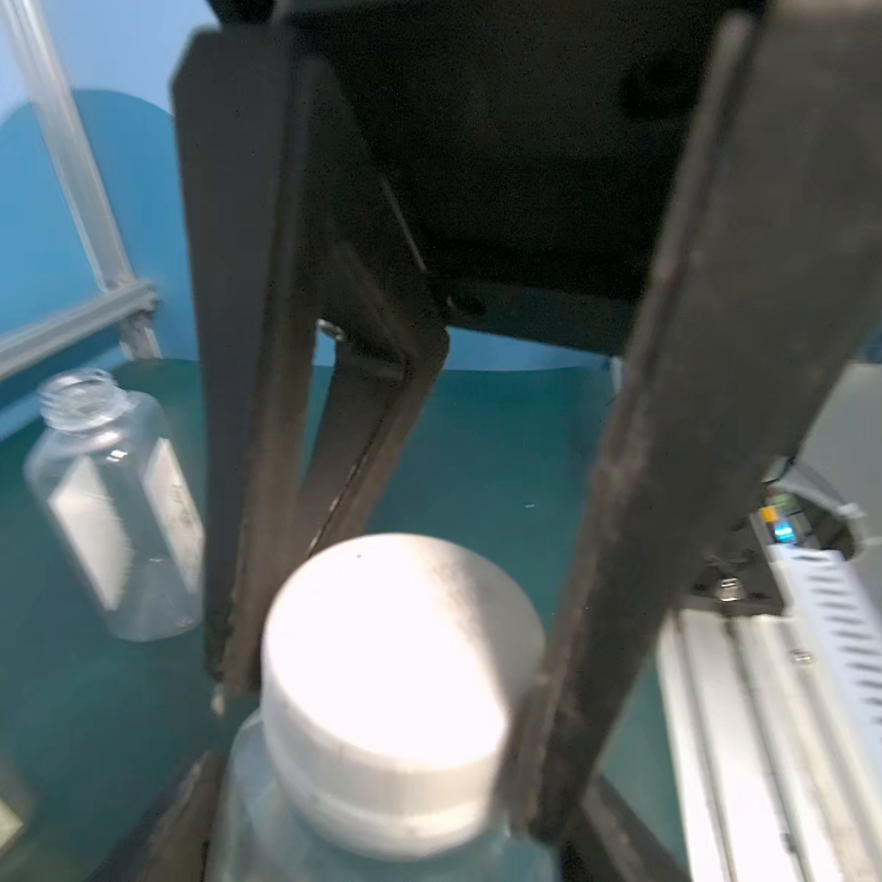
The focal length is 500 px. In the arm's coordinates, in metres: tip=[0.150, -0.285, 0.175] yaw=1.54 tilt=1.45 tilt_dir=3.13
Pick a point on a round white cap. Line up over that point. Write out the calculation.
Round white cap: at (393, 669)
Where the gripper would land: (394, 759)
Error right in the picture: about 0.003 m
Error up in the picture: about -0.010 m (measured in the arm's xy plane; from this camera angle, the point appears above the landing spot)
Picture right, in the arm's axes = (cos(yaw), sin(yaw)) = (cos(1.54), sin(1.54)) = (0.031, 1.000)
Picture up, in the arm's axes = (-sin(yaw), cos(yaw)) = (-1.000, 0.031)
Move = error right * picture right + error up * picture up = 0.003 * (0.031, 1.000) + (-0.010) * (-1.000, 0.031) = (0.010, 0.003) m
Target = tip + move = (0.150, -0.285) + (0.010, 0.003) = (0.160, -0.282) m
Length of the move = sqrt(0.010^2 + 0.003^2) = 0.010 m
Lined up already (within 0.02 m)? 0.010 < 0.02, so yes
